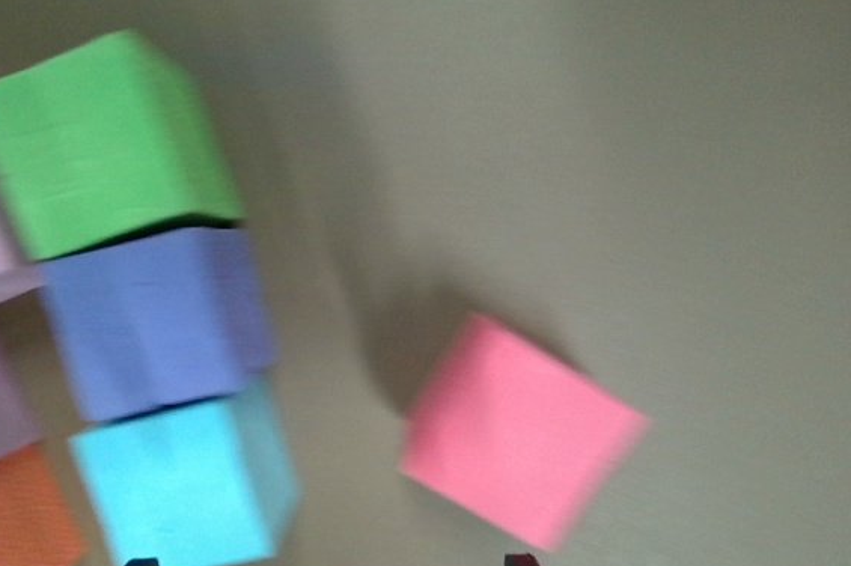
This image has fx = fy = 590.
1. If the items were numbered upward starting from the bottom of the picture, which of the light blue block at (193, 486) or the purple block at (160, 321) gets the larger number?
The purple block
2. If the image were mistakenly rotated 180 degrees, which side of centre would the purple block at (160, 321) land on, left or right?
Right
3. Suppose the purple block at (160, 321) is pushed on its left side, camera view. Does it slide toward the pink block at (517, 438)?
Yes
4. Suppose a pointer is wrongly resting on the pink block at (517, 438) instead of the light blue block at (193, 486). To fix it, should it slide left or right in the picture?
Left
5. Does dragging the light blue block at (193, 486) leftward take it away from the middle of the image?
Yes
